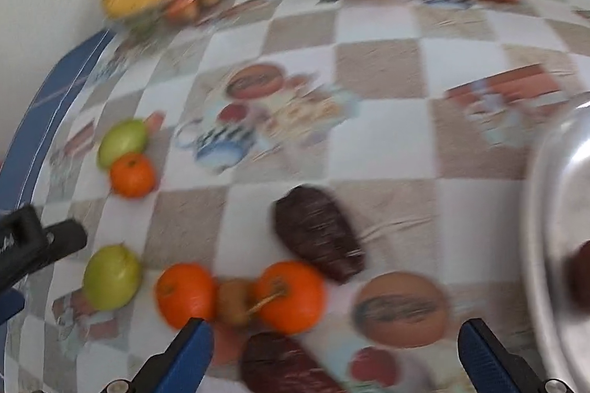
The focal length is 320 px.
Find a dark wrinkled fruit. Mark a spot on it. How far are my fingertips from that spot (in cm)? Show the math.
Where the fingertips would meet: at (336, 321), depth ≈ 12.9 cm
Dark wrinkled fruit: at (310, 224), depth ≈ 15.0 cm
Ahead = object depth − fingertip depth = 15.0 − 12.9 = 2.1 cm
Right of the fingertips ≈ -1.2 cm
Down from the fingertips ≈ -4.1 cm
Straight-line distance = √(ahead² + right² + down²) = √(2.1² + (-1.2)² + (-4.1)²) = 4.8 cm
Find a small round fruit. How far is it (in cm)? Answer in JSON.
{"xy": [185, 288], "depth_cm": 15.1}
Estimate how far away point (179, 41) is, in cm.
28.1
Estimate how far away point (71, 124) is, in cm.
28.6
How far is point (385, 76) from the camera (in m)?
0.20
